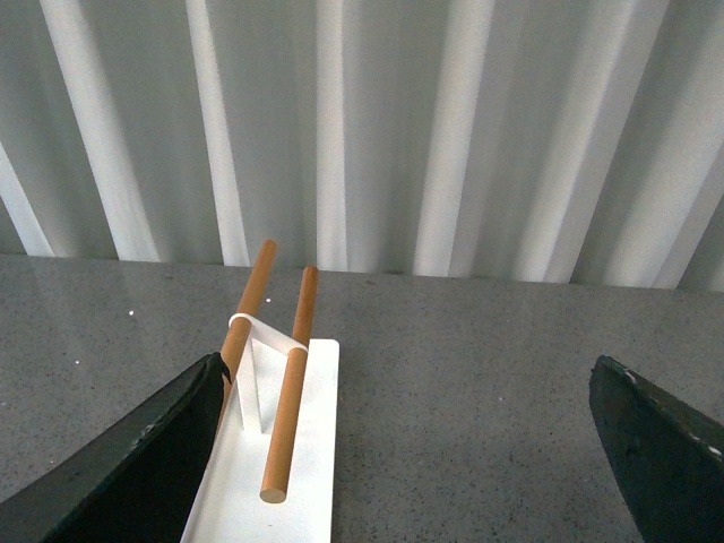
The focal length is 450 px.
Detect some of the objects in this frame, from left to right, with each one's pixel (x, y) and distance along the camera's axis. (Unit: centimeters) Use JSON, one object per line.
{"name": "white plastic stand", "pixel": [227, 506], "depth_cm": 34.8}
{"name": "brown wooden rod", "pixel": [233, 345], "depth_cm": 30.5}
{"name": "brown wooden rod", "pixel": [276, 473], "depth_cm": 24.9}

